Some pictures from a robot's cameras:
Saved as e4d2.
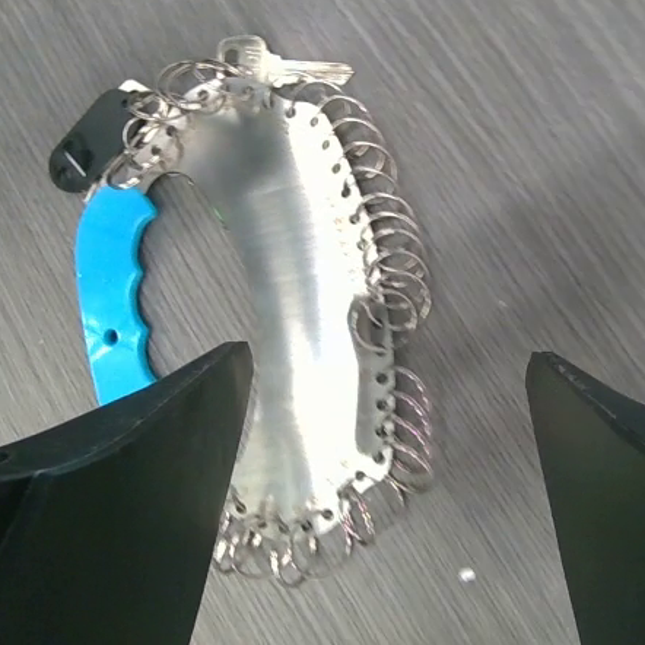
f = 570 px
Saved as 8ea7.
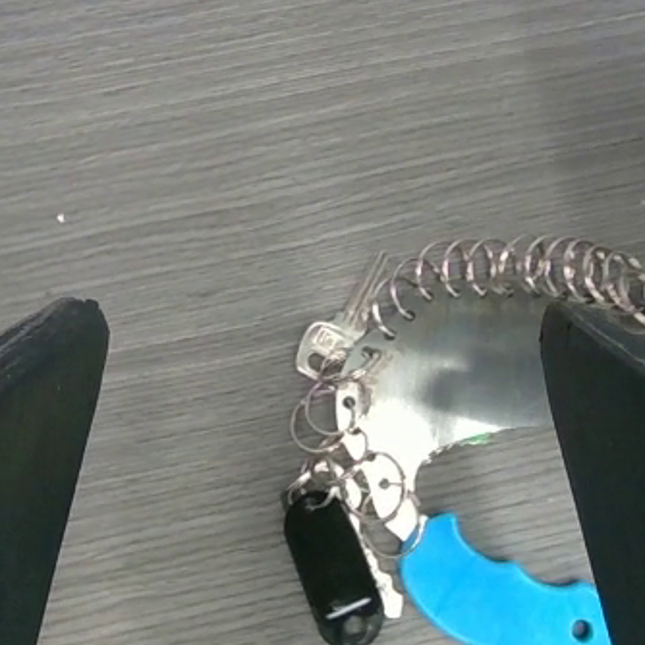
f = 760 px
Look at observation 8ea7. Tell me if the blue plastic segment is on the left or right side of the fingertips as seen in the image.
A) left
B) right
B
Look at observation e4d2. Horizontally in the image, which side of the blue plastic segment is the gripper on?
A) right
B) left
A
